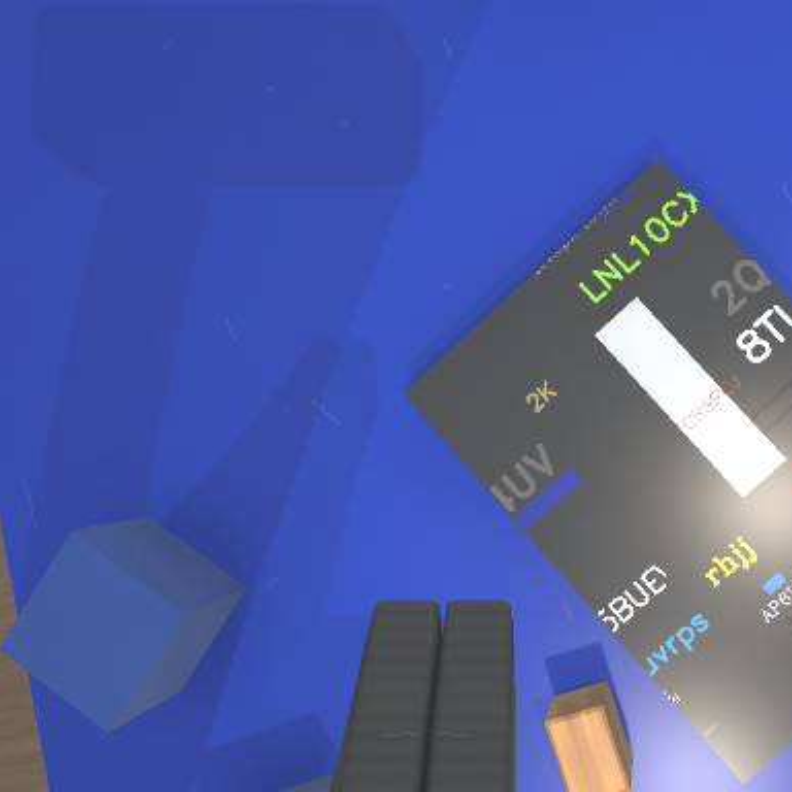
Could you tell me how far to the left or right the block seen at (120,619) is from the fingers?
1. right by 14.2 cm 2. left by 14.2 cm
2
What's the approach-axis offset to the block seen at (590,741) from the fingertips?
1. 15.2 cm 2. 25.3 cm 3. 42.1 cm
1
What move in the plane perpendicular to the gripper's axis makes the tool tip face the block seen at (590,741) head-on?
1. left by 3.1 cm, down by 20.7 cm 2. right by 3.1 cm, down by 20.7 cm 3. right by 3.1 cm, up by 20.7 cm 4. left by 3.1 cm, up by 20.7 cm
2
